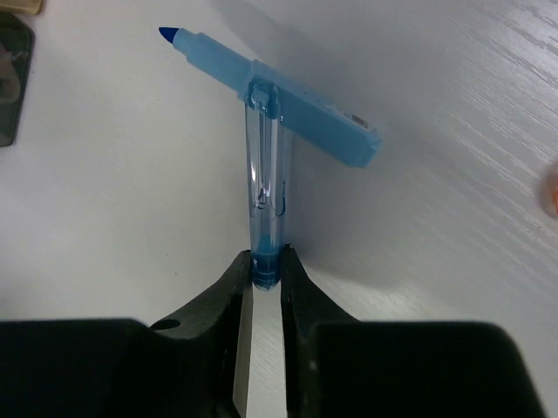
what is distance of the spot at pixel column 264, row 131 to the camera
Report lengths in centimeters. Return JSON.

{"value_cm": 10.8}

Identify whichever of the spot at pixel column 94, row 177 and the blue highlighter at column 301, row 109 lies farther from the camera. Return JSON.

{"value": "spot at pixel column 94, row 177"}

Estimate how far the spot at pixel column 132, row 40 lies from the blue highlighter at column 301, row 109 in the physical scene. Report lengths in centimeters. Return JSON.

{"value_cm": 9.1}

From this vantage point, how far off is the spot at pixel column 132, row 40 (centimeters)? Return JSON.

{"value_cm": 14.6}

